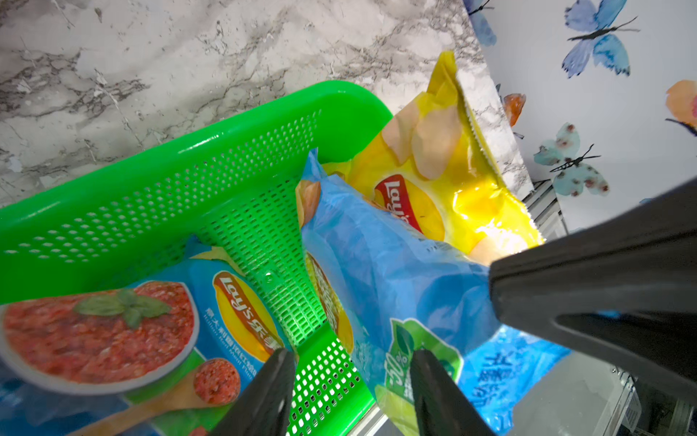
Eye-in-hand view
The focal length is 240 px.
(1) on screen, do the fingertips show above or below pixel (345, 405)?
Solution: The fingertips appear above pixel (345, 405) in the picture.
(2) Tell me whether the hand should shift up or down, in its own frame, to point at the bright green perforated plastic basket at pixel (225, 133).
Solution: Shift up.
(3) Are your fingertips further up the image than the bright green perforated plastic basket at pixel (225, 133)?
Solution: No.
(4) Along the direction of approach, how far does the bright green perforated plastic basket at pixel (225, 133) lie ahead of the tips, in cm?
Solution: It's 14 centimetres.
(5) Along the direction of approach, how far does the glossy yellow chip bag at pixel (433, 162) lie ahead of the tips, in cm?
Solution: It's 8 centimetres.
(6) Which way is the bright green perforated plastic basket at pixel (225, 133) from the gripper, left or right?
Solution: Left, I think.
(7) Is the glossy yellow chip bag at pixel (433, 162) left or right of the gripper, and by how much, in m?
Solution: Around 0.05 metres to the right.
